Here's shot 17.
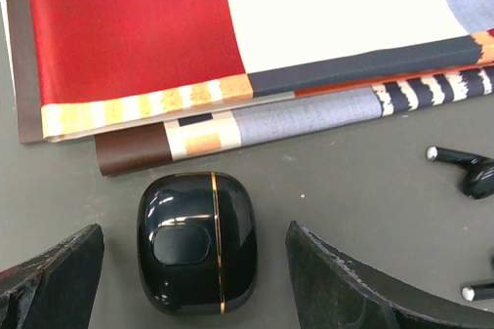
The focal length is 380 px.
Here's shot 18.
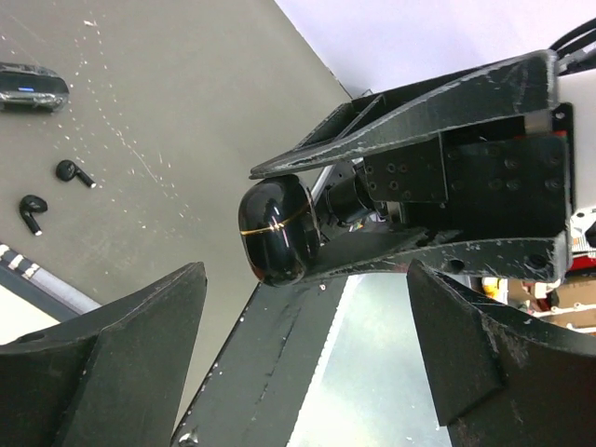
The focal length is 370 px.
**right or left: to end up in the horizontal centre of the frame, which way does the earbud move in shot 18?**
right

